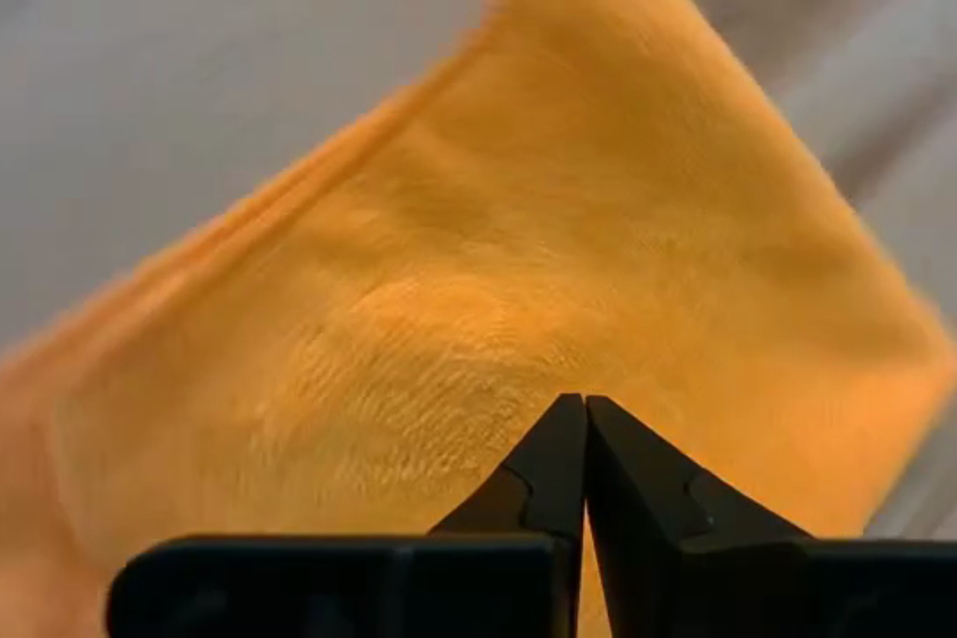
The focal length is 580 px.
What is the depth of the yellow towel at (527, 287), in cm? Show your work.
Physical size ≈ 22.6 cm
Opposite edges: (8, 357), (871, 242)
Apparent size = √((871 - 8)² + (357 - 242)²) = 871 px
Distance from the camera = focal length · physical size / apparent size = 580 · 22.6 / 871 = 15.0 cm
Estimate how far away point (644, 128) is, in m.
0.16
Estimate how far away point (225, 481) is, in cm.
12.9
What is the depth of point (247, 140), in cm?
13.6
